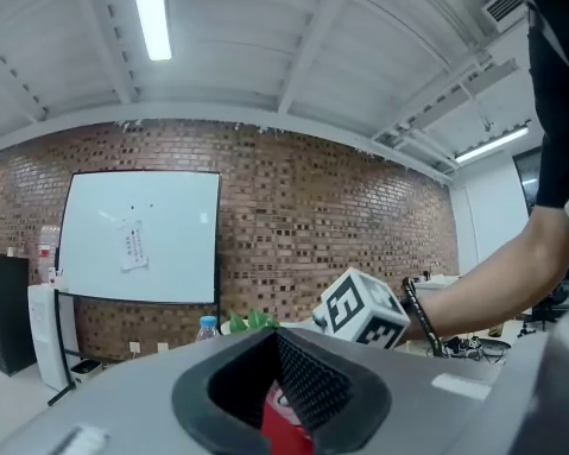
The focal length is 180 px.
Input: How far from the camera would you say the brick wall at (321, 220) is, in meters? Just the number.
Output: 1.770
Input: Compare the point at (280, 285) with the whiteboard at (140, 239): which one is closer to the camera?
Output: whiteboard at (140, 239)
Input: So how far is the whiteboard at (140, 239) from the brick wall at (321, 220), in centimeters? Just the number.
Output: 153.1
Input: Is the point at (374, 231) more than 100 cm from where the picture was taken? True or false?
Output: True.
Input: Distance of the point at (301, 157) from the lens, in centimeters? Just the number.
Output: 186.0
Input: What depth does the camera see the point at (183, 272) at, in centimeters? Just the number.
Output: 100.9
